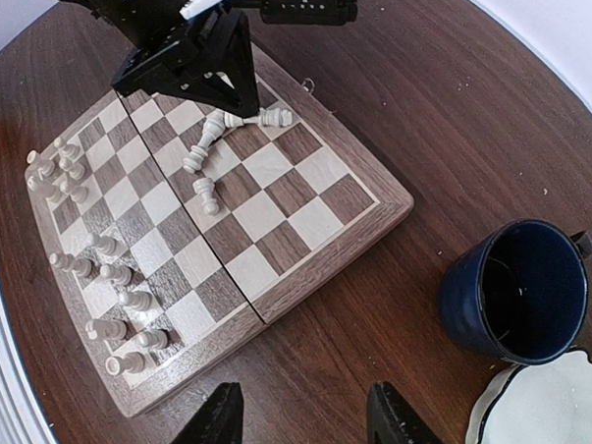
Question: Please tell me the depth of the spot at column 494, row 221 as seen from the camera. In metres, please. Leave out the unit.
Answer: 0.256

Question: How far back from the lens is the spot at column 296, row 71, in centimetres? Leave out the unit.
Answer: 31.7

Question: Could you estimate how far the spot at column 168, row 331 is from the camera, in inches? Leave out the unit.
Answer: 8.9

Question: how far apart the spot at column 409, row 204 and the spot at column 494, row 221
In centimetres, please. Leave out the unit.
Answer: 9.0

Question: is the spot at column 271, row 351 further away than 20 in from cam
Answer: No.

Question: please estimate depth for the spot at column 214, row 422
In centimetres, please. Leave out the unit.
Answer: 7.0

